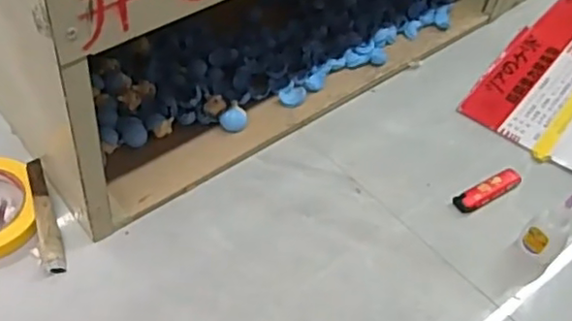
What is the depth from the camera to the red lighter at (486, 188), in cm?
61.6
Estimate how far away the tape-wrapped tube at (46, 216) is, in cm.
57.4
